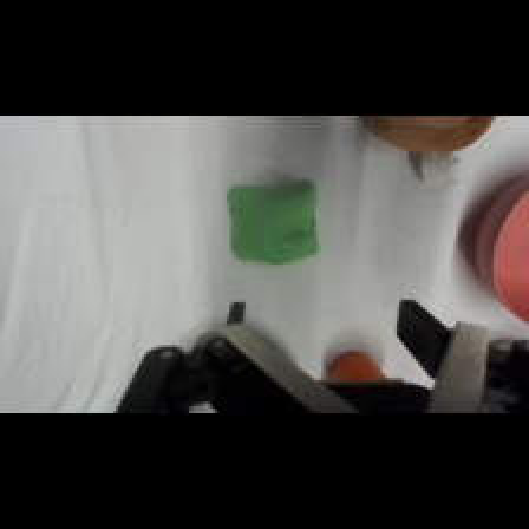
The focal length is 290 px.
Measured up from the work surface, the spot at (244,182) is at 0mm.
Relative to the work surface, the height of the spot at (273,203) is 33mm.
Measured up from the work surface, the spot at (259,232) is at 30mm.
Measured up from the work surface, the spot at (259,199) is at 29mm.
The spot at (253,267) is 0mm above the work surface.
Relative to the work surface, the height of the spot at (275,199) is 32mm.
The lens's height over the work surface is 325mm.
